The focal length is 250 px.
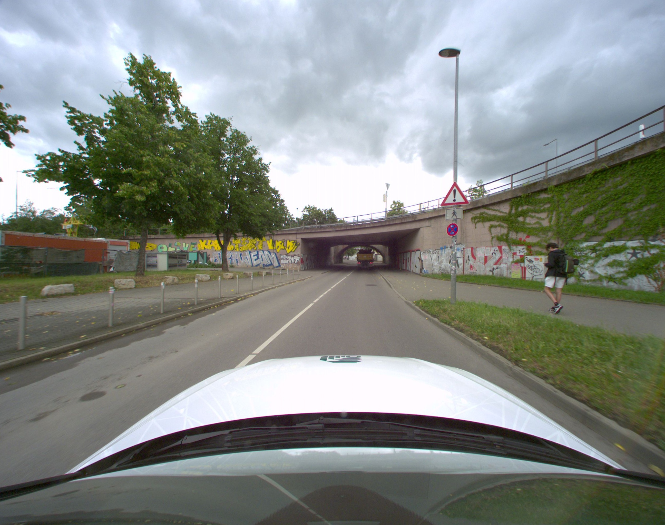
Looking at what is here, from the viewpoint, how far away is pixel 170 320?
689 centimetres

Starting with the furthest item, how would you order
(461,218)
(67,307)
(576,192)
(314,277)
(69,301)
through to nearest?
(314,277), (461,218), (576,192), (69,301), (67,307)

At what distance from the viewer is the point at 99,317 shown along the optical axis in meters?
6.82

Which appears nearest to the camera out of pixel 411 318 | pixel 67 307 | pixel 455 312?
pixel 455 312

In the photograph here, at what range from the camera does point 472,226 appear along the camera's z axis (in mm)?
18603

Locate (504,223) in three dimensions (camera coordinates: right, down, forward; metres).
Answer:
(10.97, -2.41, 16.29)

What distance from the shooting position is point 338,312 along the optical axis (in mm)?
7584

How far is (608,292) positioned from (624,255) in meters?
2.98

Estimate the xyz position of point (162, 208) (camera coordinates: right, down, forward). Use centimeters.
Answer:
(-914, -274, 1302)

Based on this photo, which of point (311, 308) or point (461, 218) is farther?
point (461, 218)

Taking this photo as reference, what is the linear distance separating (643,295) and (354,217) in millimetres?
25166

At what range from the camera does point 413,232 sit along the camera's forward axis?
27.1 meters

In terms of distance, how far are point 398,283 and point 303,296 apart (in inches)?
269

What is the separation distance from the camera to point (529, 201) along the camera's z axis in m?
14.7

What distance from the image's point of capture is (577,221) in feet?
39.9

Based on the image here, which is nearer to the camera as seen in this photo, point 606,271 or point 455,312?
point 455,312

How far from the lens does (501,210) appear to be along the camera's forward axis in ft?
54.0

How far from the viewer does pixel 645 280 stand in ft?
31.9

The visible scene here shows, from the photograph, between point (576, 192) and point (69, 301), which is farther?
point (576, 192)

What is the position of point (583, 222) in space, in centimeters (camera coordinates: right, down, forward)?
(1185, -183, 1196)

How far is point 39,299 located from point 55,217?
45535 millimetres

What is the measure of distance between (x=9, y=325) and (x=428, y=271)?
75.8 feet

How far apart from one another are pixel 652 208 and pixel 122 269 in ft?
101
